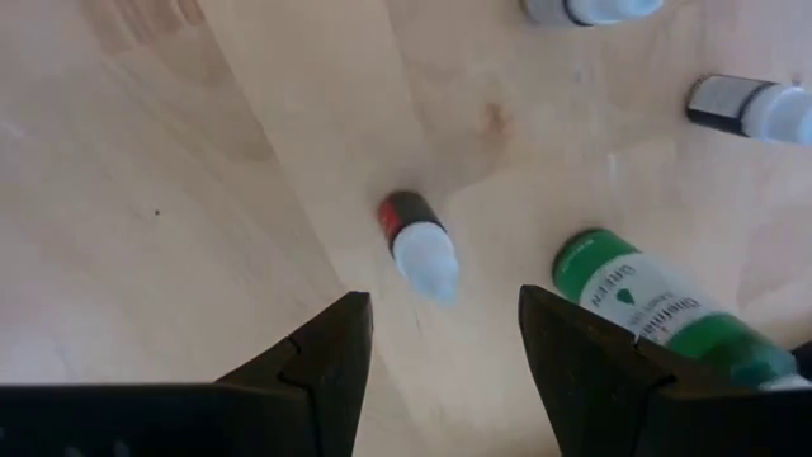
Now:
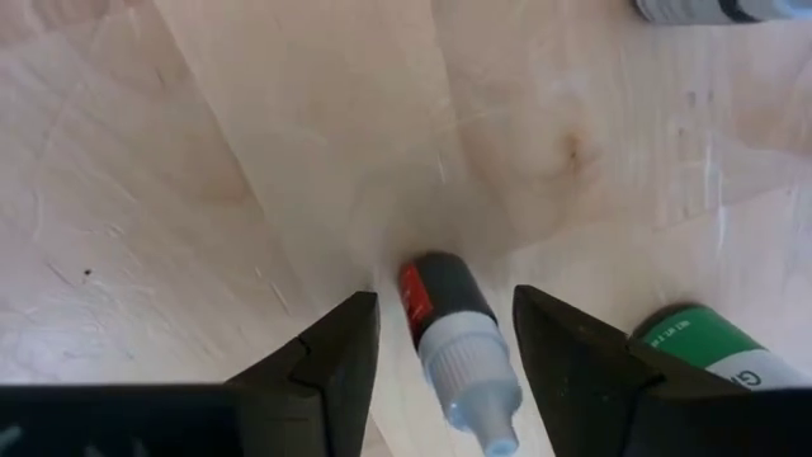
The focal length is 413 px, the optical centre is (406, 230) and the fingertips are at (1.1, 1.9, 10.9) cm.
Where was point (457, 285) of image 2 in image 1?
[419, 212]
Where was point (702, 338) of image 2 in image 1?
[601, 248]
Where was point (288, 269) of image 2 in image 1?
[298, 206]
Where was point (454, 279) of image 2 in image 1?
[418, 210]
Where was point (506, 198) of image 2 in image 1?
[452, 150]
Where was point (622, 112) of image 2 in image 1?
[528, 86]
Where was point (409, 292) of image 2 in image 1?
[385, 218]
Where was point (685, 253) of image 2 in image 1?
[587, 188]
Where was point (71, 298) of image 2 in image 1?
[144, 233]
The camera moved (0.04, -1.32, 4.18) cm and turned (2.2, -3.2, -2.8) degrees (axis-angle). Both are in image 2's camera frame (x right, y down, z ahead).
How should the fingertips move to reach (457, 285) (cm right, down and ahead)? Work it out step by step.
Same point in image 1: (419, 212)
Lens distortion: small
With the camera's turn undone = (419, 212) rotated by (-2.2, 3.2, 2.8) degrees = (443, 229)
Disparity in y = 229 − 285 = -56 px
Pixels from centre = 229 − 230 = -1 px
Depth = (focal length × move down − pixels from centre × move ahead) ÷ disparity = (413 × (-1.32) − (-1) × 4.18) ÷ (-56) = (-545.16 − (-4.18)) ÷ (-56) = -540.98 ÷ (-56) = 9.7 cm
Right of the camera = (x − centre x) × depth ÷ focal length = (457 − 406) × 9.7 ÷ 413 = 1.2 cm
Down from the camera = (y − centre y) × depth ÷ focal length = (285 − 230) × 9.7 ÷ 413 = 1.3 cm
Offset = (right, down, depth) − fingertips = (1.2, 1.3, 9.7) − (1.1, 1.9, 10.9) = (0.1, -0.6, -1.2) cm
If I closed now, would that point be between the fingertips? yes
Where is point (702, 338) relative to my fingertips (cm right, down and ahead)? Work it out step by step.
Same point in image 1: (601, 248)
Lens distortion: small
With the camera's turn undone = (601, 248) rotated by (-2.2, 3.2, 2.8) degrees = (629, 275)
Disparity in x = 629 − 702 = -73 px
Pixels from centre = 629 − 406 = 223 px
Depth = (focal length × move right − pixels from centre × move ahead) ÷ disparity = (413 × 0.04 − 223 × 4.18) ÷ (-73) = (16.52 − 932.14) ÷ (-73) = -915.62 ÷ (-73) = 12.5 cm
Right of the camera = (x − centre x) × depth ÷ focal length = (702 − 406) × 12.5 ÷ 413 = 9.0 cm
Down from the camera = (y − centre y) × depth ÷ focal length = (338 − 230) × 12.5 ÷ 413 = 3.3 cm
Offset = (right, down, depth) − fingertips = (9.0, 3.3, 12.5) − (1.1, 1.9, 10.9) = (7.9, 1.4, 1.6) cm
If I closed now, would that point be between the fingertips? no
